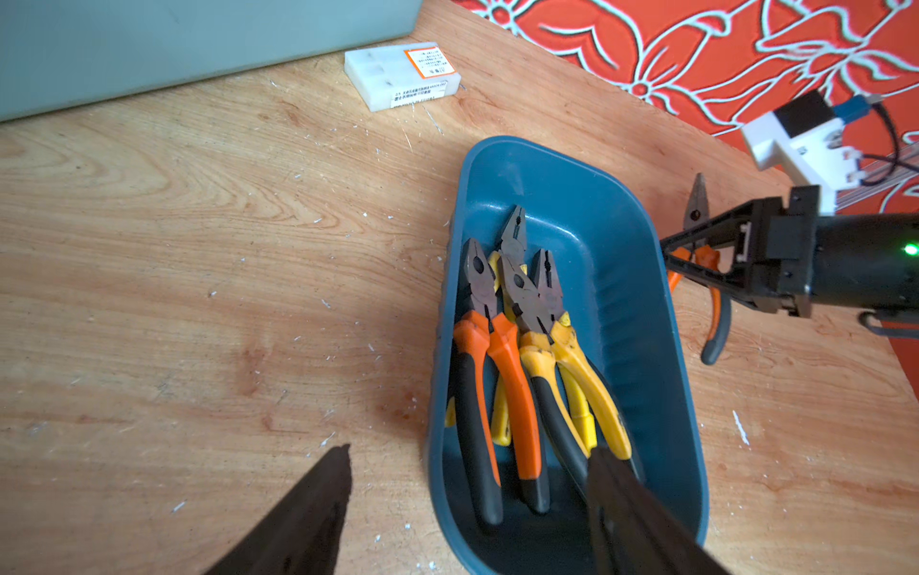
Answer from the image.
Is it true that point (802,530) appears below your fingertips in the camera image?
Yes.
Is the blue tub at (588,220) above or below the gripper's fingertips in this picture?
The blue tub at (588,220) appears above the gripper's fingertips in the picture.
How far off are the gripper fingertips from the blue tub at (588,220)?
24.0cm, roughly.
